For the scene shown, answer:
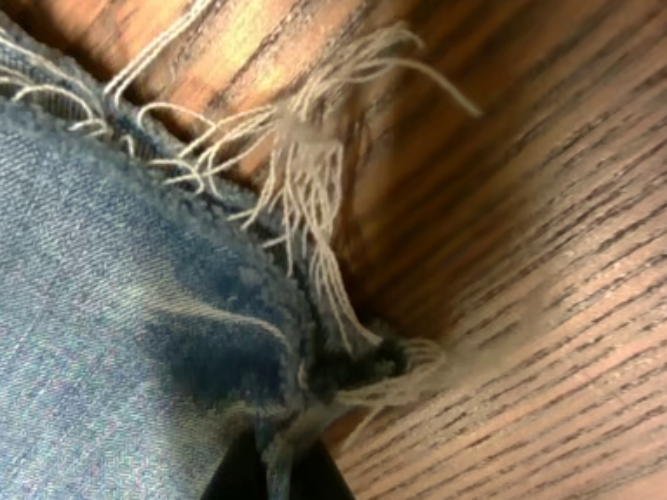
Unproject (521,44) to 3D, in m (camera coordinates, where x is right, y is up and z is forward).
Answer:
(0.021, 0.023, 0.066)

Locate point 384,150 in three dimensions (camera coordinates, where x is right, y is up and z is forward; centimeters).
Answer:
(0.6, 1.3, 7.3)

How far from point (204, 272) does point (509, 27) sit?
0.168 feet

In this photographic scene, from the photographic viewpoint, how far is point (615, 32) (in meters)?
0.065

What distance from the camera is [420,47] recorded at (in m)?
0.067

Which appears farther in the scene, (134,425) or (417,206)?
(134,425)

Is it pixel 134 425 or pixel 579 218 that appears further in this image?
pixel 134 425

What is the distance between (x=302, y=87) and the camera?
0.232 ft

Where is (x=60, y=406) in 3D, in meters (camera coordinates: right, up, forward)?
(-0.051, -0.029, 0.100)

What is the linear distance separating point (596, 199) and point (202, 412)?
0.069 meters

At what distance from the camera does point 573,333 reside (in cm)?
8.1

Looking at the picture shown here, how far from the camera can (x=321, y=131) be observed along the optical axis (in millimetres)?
73

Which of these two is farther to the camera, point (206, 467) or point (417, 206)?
point (206, 467)

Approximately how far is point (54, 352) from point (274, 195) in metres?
0.051

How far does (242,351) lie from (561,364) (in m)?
0.047

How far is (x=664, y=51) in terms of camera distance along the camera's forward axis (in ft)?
0.214

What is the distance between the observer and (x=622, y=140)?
70 mm

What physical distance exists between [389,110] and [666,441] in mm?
64

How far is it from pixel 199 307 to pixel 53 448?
0.049m

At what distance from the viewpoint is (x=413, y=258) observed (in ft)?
0.257

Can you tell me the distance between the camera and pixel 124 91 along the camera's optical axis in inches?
2.92
